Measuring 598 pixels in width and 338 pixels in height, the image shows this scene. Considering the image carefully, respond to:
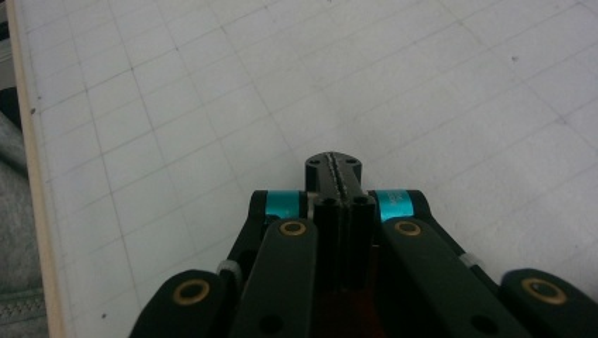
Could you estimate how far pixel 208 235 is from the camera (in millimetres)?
112

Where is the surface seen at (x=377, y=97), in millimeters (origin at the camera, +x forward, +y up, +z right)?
(126, 29, 32)

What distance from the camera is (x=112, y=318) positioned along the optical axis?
10.5cm

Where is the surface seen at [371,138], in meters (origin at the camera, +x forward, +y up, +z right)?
(0.119, 0.012, 0.028)

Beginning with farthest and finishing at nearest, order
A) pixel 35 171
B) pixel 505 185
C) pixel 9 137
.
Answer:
pixel 9 137
pixel 35 171
pixel 505 185

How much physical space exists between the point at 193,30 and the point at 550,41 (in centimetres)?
16.1

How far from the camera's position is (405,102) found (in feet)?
0.41

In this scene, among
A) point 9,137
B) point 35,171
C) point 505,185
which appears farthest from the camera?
point 9,137

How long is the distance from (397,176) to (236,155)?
63 mm

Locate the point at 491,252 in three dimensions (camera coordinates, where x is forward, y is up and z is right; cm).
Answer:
(9.9, -2.8, 6.3)

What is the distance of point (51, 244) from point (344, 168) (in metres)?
0.12

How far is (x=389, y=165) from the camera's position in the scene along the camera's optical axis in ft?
0.38

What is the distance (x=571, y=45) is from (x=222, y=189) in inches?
6.06

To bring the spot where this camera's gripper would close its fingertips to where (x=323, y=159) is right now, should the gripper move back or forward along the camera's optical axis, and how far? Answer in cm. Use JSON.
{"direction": "back", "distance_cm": 2.1}

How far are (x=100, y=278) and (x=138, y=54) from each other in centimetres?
10.5

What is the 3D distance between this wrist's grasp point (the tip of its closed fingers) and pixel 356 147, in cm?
2.1

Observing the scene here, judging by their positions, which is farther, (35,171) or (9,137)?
(9,137)

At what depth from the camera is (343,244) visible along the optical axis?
2.85 inches

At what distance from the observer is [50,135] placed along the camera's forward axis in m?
0.14

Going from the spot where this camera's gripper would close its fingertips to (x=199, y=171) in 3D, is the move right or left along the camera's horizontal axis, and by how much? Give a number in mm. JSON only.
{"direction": "left", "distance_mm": 49}

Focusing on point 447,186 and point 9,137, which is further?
point 9,137

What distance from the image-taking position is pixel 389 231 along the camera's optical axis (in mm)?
64

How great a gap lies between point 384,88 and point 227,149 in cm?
7.0

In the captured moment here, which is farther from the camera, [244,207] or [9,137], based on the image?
[9,137]

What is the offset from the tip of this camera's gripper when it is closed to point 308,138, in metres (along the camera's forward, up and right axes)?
(0.010, 0.018, -0.005)

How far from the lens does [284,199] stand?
78 mm

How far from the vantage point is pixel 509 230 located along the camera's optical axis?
10.1 centimetres
